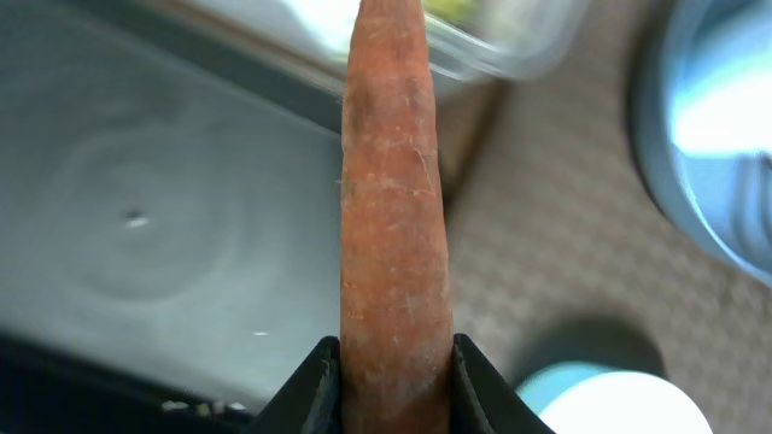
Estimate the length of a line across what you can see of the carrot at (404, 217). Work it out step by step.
Real size ~ 2.2 cm
Edges: (341, 217), (443, 217)
Size in the image = 443 - 341 = 102 px
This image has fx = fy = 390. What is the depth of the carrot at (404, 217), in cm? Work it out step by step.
Depth = focal length * real size / size in the image = 390 * 2.2 / 102 = 8.4 cm
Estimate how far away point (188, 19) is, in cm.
20.0
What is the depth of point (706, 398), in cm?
26.0
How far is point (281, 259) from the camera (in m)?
0.21
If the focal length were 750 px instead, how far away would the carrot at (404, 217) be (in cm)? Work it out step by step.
Depth = focal length * real size / size in the image = 750 * 2.2 / 102 = 16.2 cm
